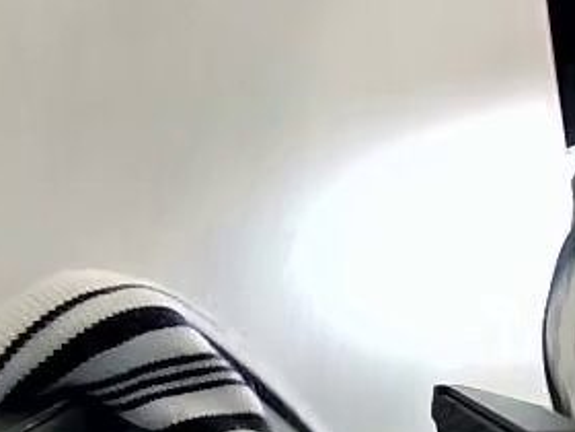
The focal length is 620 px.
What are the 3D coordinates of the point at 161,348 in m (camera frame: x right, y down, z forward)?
(-0.018, 0.019, 0.089)

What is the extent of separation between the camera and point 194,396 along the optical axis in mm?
89

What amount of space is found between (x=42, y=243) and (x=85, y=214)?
0.01m

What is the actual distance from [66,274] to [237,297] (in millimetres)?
48

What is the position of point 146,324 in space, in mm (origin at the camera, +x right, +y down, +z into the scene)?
(-20, 15, 88)

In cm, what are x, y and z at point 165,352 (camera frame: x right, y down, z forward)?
(-1.8, 2.0, 8.9)

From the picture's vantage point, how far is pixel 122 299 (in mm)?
89

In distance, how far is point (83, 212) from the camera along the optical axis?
0.355 ft

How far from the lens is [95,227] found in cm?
10.9

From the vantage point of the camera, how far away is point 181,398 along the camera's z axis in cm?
8.8

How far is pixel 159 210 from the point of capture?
12.3 centimetres

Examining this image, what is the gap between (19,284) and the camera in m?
0.09

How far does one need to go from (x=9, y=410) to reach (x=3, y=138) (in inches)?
1.71

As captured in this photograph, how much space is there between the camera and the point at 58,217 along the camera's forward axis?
104mm

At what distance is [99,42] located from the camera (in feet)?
0.40
